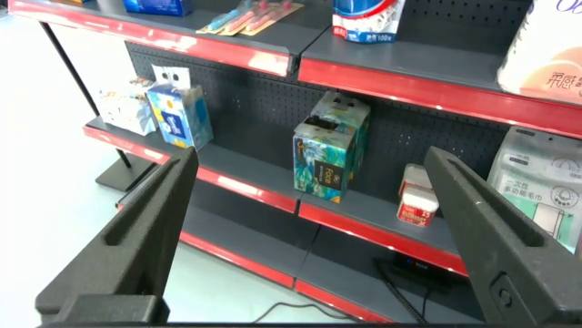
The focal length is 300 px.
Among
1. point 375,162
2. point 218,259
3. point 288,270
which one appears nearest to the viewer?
point 375,162

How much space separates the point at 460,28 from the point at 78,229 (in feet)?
5.308

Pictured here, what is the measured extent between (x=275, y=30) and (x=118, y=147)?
0.720 m

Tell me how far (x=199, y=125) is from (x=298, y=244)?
1.842ft

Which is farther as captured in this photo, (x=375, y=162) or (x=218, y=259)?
(x=218, y=259)

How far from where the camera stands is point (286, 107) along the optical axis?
964 mm

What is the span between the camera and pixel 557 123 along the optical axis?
0.404 metres

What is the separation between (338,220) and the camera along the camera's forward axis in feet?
2.501

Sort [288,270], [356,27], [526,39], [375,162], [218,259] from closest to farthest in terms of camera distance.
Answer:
[526,39], [356,27], [375,162], [288,270], [218,259]

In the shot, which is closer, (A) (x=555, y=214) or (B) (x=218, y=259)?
(A) (x=555, y=214)

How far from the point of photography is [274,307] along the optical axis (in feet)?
3.509

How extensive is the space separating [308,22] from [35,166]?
1.824 m

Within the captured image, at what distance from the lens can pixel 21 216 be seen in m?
1.405

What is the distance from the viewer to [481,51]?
1.715 ft

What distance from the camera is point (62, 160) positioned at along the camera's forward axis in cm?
169.0

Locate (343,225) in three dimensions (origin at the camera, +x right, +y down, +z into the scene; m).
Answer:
(0.141, 0.140, 0.759)

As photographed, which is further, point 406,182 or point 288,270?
point 288,270

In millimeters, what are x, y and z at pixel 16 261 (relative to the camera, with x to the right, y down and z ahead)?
(-1143, 380, 1237)

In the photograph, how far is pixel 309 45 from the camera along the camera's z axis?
55.1cm

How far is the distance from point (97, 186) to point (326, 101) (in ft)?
4.468

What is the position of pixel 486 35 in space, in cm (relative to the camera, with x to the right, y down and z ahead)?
(39.4, -27.1, 57.6)

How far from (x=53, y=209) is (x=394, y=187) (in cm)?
157.8

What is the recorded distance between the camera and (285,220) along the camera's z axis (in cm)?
119.2
